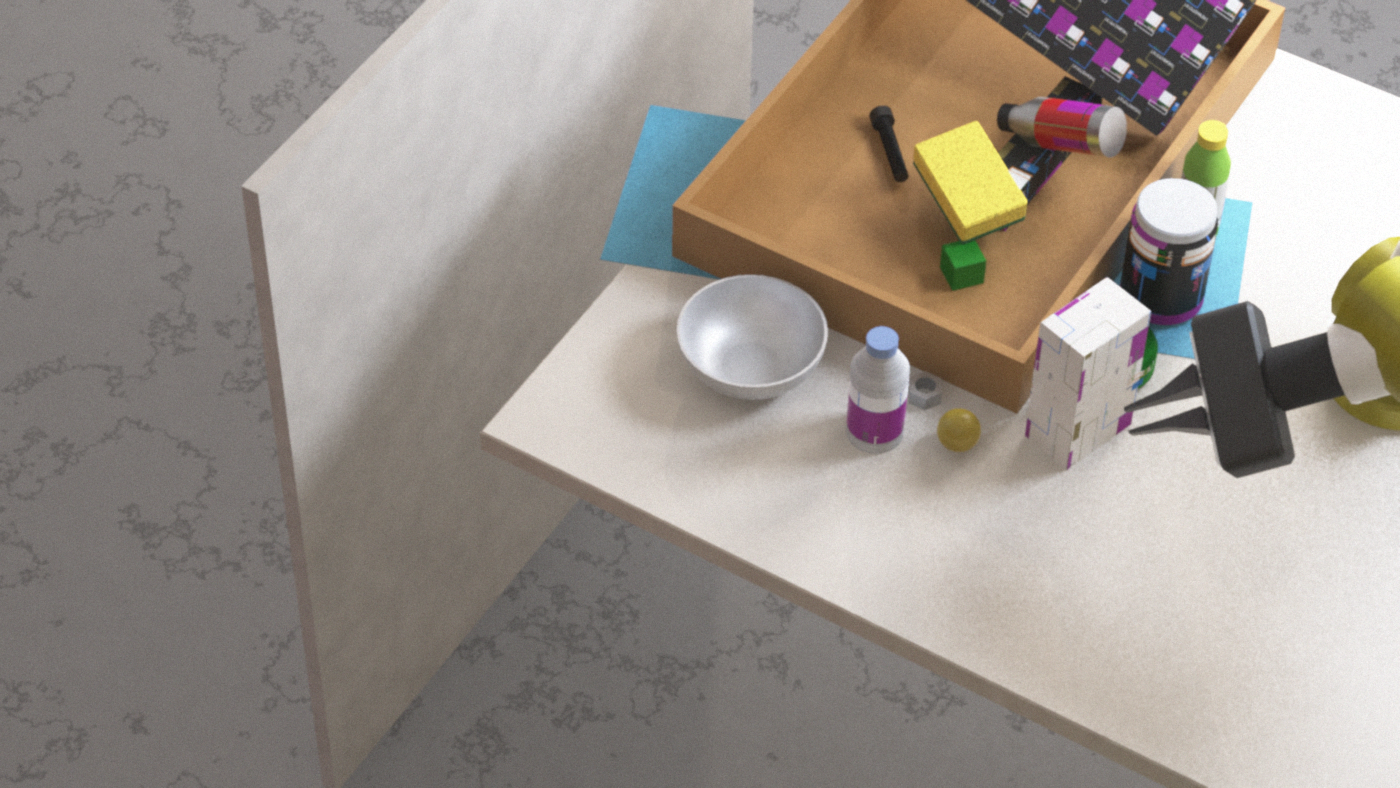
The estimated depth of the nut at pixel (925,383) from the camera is 10.5 feet.
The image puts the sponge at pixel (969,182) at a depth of 10.7 feet.
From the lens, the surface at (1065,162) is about 11.2 feet away.
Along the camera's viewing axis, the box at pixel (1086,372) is 9.9 feet out.
